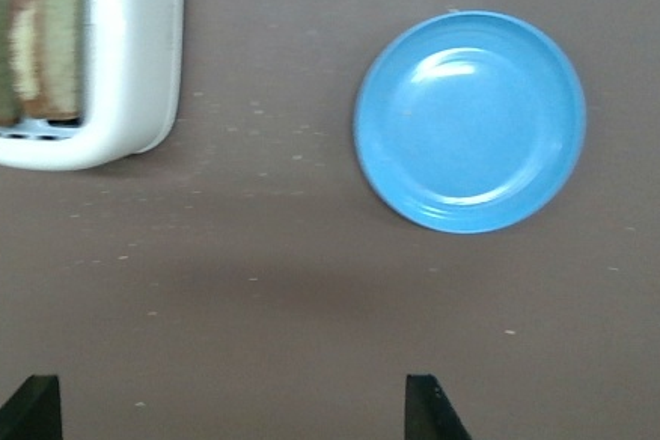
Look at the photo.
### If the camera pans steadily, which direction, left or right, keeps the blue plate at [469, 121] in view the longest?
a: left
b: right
b

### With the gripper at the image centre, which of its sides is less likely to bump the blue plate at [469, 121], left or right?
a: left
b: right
a

